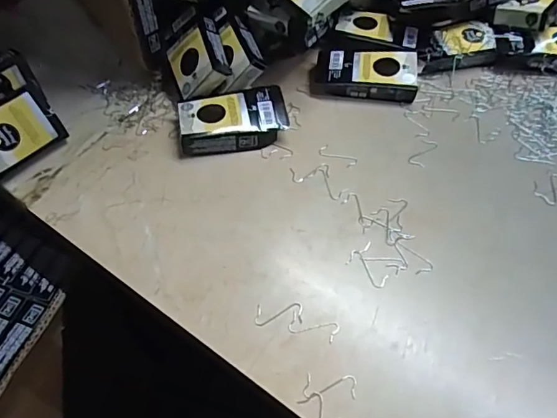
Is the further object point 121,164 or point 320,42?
point 320,42

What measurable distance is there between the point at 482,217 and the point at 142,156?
30.2cm

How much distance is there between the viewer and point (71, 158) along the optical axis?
44.0 centimetres

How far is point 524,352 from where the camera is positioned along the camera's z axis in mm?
332

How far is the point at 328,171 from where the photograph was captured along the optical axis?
42.9 centimetres

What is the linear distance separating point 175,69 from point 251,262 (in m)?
0.218

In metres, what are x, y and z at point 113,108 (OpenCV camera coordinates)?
(-0.165, -0.100, 0.477)

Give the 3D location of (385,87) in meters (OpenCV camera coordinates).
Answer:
(0.105, -0.119, 0.472)

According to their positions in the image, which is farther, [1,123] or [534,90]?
[534,90]

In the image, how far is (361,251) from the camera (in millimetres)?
379

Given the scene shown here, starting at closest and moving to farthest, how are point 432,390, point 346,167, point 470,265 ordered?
point 432,390 → point 470,265 → point 346,167

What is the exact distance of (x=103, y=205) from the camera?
16.03 inches

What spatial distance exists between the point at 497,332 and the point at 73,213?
13.53 inches

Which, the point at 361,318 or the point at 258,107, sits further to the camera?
the point at 258,107

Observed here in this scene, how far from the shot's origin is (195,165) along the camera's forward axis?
0.432 metres

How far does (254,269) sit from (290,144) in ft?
0.443

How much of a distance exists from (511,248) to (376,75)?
0.207 m

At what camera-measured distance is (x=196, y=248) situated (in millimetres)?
384

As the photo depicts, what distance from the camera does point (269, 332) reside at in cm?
34.2

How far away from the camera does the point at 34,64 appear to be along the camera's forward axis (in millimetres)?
497

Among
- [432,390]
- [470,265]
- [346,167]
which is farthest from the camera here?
[346,167]

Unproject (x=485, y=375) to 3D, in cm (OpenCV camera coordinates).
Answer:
(13.9, 11.2, 32.2)

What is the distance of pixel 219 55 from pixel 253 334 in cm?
25.8
